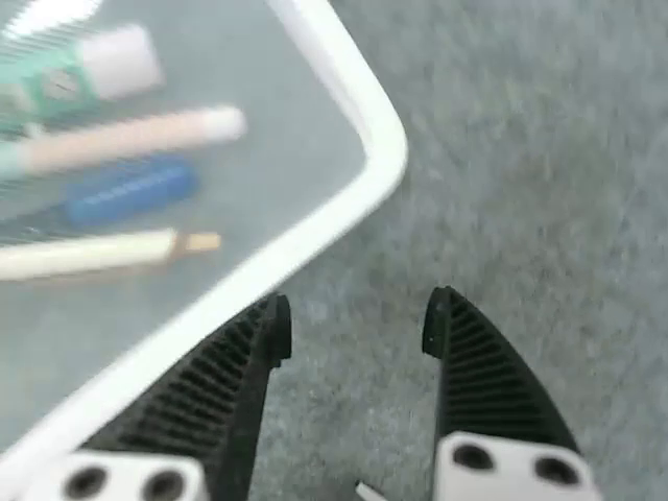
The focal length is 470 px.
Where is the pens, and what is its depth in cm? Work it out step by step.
Pixel: (124, 141)
Opposite edges: (118, 122), (124, 158)
Span in the image = sqrt((124 - 118)^2 + (158 - 122)^2) = 36 px
Physical span ≈ 1.2 cm
Distance from the camera = focal length * physical span / span in the image = 470 * 1.2 / 36 = 15.7 cm
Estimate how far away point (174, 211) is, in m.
0.163
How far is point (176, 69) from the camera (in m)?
0.164
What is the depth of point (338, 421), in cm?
16.9
